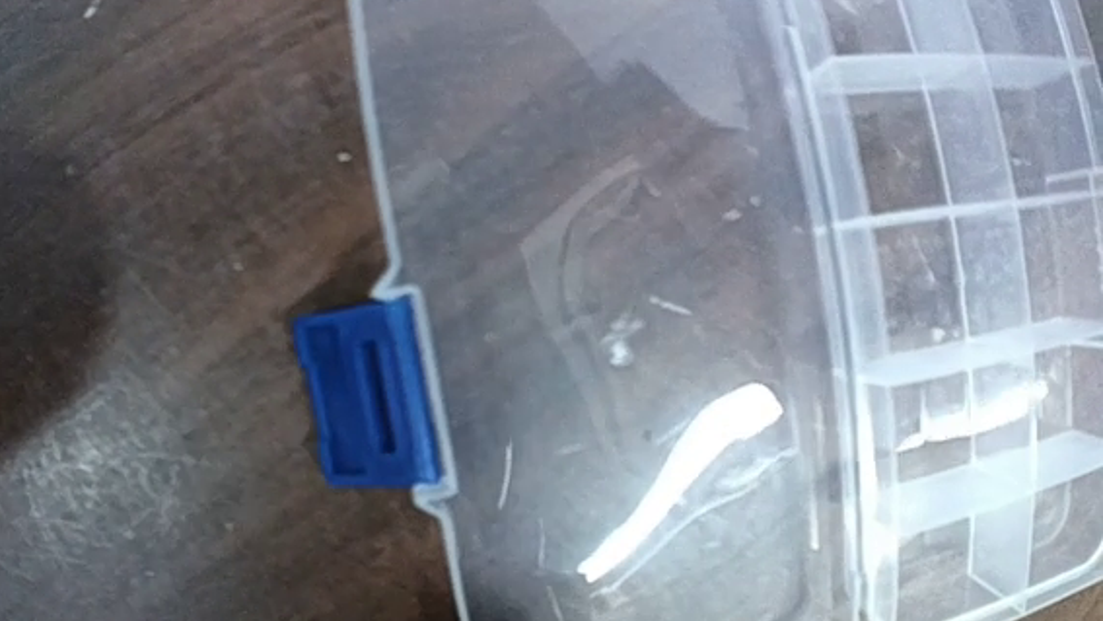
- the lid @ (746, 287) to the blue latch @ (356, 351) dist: 6 cm
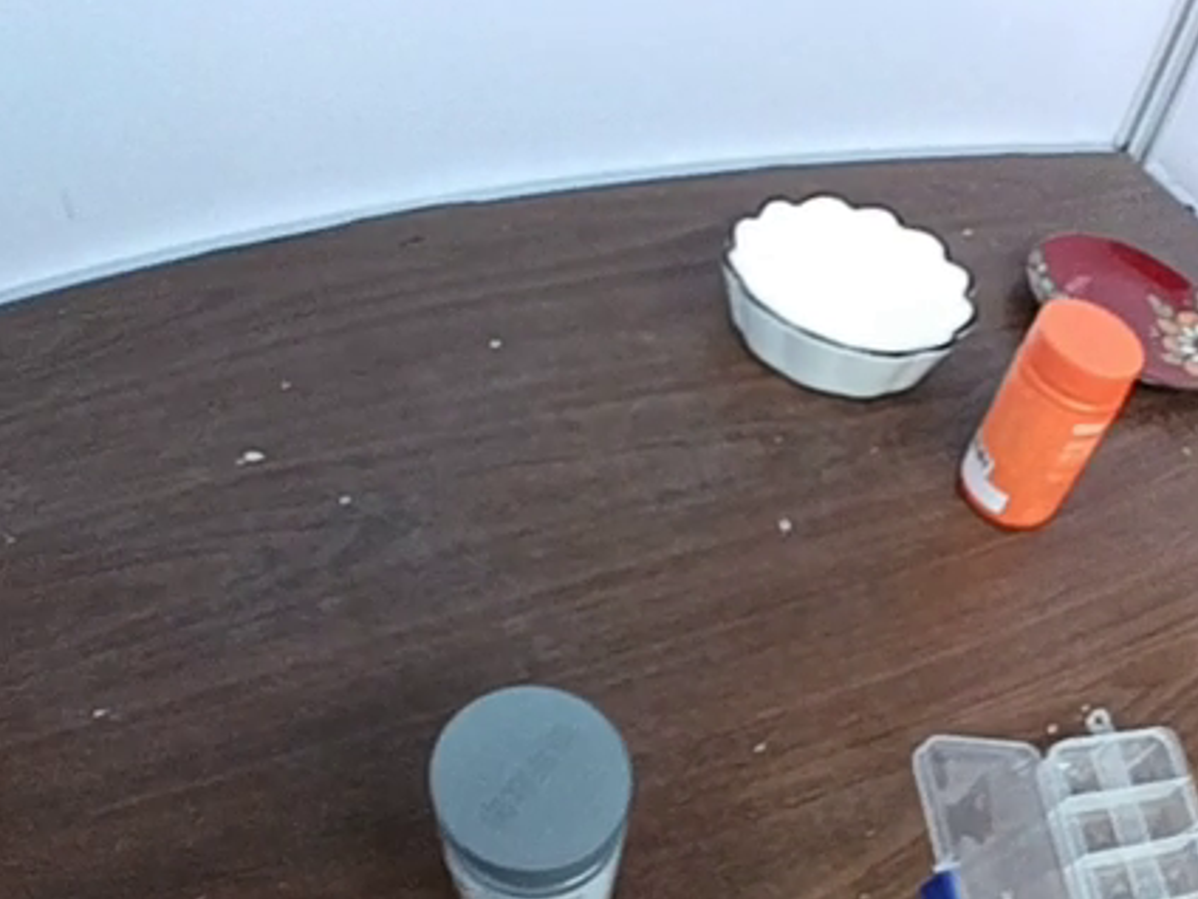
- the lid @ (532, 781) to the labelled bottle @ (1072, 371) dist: 28 cm
